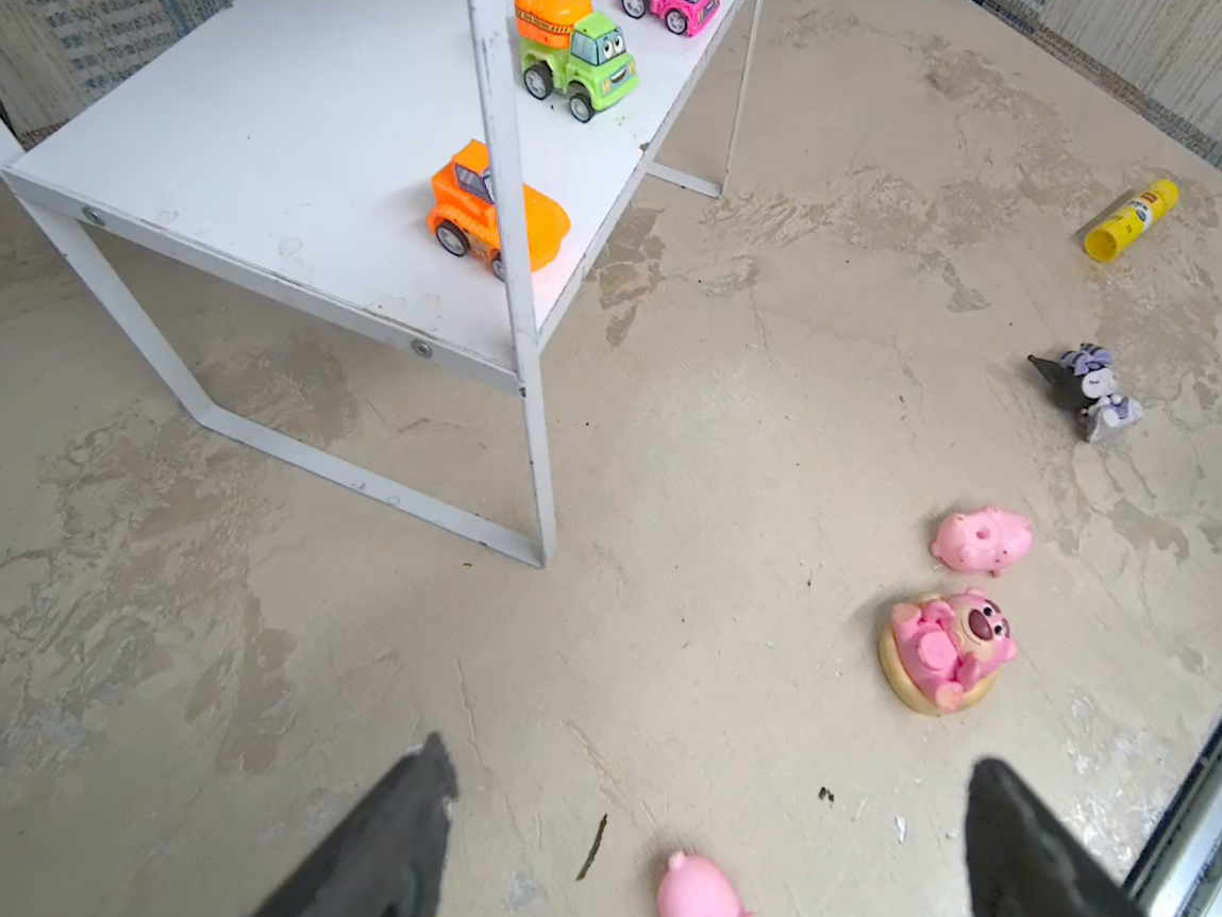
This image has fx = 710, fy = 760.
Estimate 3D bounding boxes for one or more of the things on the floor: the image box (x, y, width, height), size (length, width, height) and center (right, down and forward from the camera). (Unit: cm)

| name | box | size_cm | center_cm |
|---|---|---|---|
| pink bear toy | [880, 590, 138, 124] | [5.8, 4.6, 3.8] | [16.5, 9.0, 34.3] |
| pink bear toy | [932, 506, 101, 71] | [4.8, 2.5, 2.9] | [19.9, 4.3, 37.3] |

